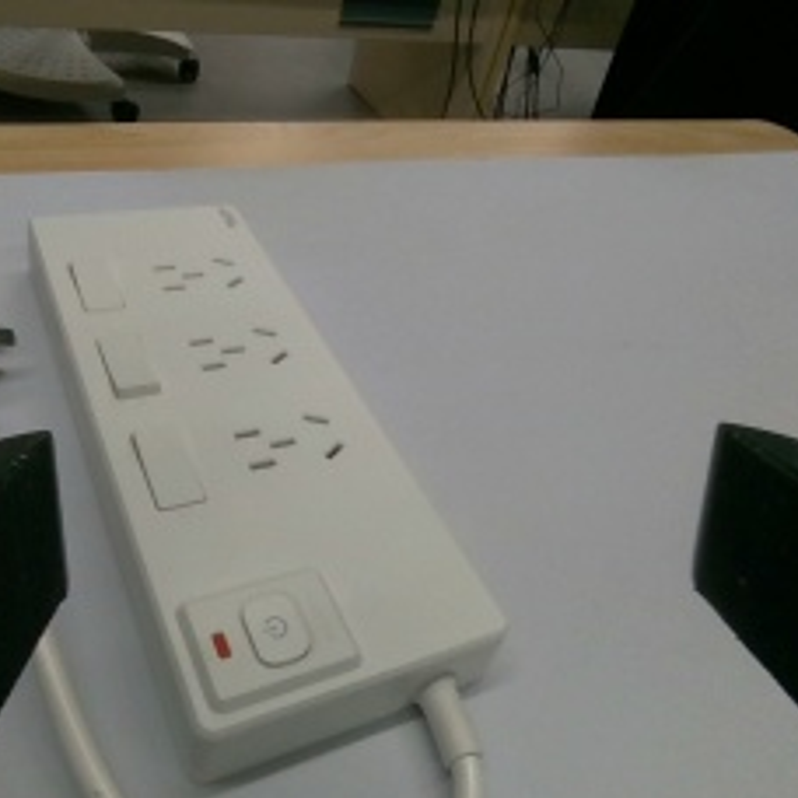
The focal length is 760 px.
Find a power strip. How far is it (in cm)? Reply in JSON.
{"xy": [302, 579], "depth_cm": 19.5}
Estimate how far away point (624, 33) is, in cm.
141.5
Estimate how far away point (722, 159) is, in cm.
53.7
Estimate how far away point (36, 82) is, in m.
1.70
